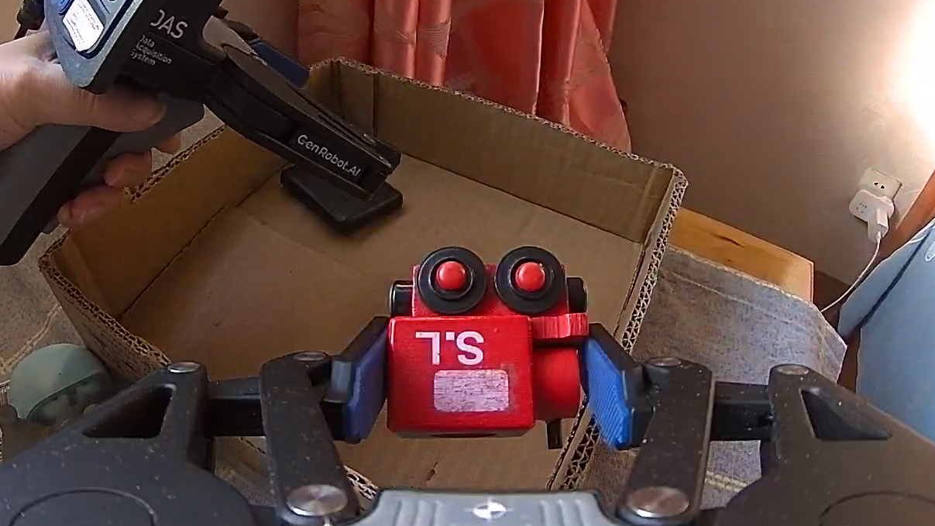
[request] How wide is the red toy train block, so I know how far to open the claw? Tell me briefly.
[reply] Looks like 4 centimeters.
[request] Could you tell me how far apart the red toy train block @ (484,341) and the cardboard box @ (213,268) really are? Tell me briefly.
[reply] It's about 24 centimeters.
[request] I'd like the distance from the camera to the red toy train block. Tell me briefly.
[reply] 12 centimeters, roughly.
